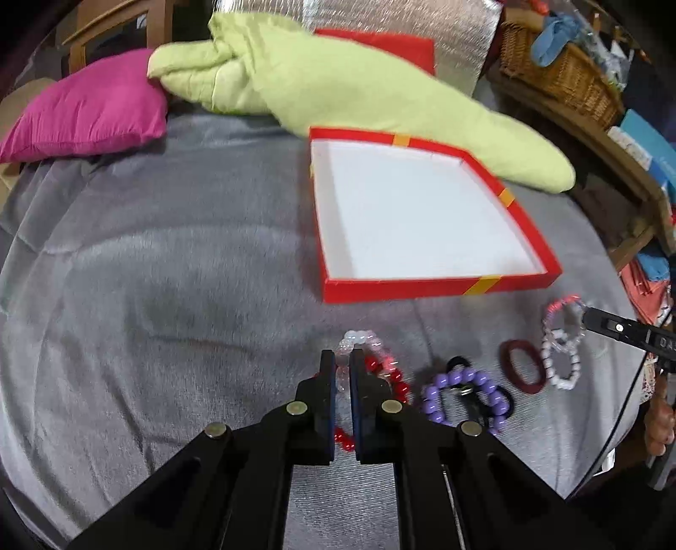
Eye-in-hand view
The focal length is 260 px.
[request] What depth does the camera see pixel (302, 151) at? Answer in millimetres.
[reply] About 320 mm
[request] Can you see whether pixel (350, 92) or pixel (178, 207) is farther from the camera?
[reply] Pixel (350, 92)
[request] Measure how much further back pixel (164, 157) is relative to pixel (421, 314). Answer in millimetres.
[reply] About 117 mm
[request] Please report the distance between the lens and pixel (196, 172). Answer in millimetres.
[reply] About 276 mm
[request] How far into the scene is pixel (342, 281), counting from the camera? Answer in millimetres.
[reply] About 171 mm
